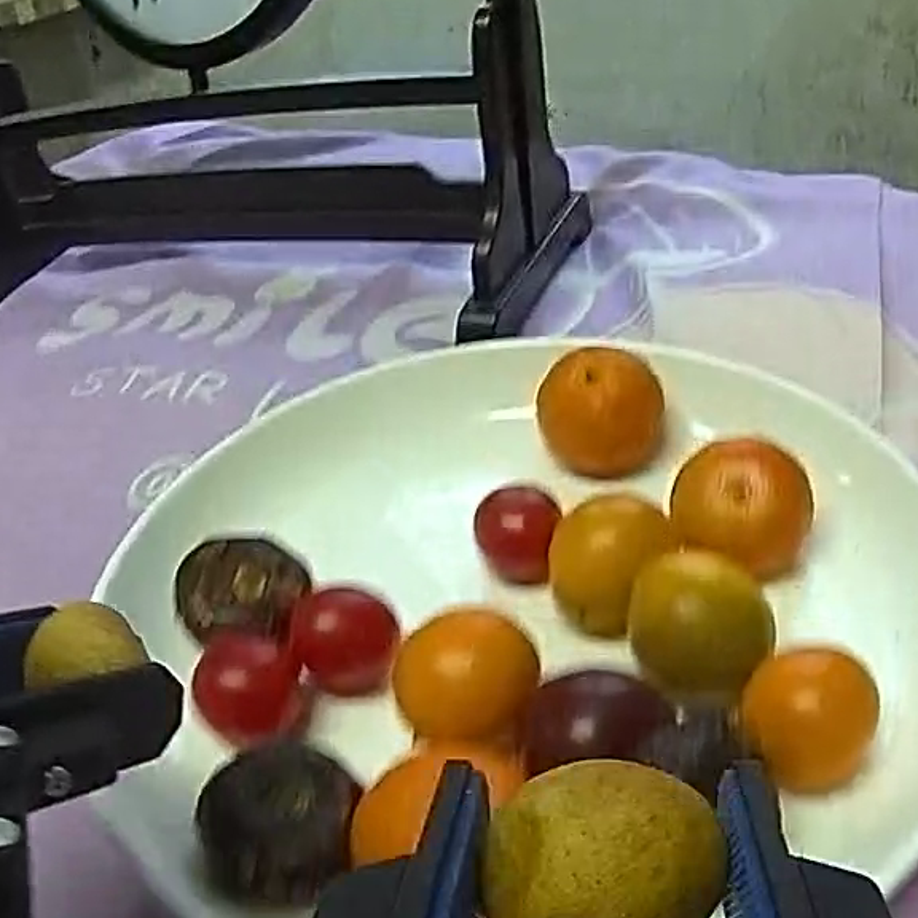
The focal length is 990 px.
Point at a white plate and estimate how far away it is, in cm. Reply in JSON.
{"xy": [364, 474], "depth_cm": 33.9}
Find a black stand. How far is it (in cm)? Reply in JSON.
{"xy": [523, 215], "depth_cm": 42.8}
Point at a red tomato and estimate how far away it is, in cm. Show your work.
Pixel: (338, 633)
Edge pixels: (344, 587), (344, 694)
Apparent span = 694 - 587 = 107 px
Real span ≈ 2.9 cm
Distance = focal length * real span / apparent span = 990 * 2.9 / 107 = 26.8 cm
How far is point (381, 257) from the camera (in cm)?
48.4
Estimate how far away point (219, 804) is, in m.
0.214
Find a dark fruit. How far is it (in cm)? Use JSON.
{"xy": [276, 812], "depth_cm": 21.4}
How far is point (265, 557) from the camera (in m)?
0.281
